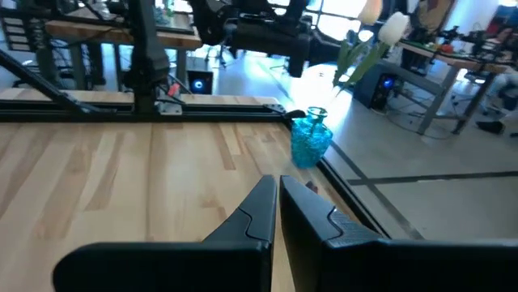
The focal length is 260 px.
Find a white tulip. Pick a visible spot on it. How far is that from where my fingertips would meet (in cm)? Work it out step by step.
Where the fingertips would meet: pixel (283, 188), depth ≈ 10.9 cm
White tulip: pixel (394, 27), depth ≈ 39.1 cm
Ahead = object depth − fingertip depth = 39.1 − 10.9 = 28.2 cm
Right of the fingertips ≈ 19.5 cm
Down from the fingertips ≈ -19.2 cm
Straight-line distance = √(ahead² + right² + down²) = √(28.2² + 19.5² + (-19.2)²) = 39.3 cm
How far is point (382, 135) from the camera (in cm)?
278.9
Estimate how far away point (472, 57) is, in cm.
268.9
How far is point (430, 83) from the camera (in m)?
2.826
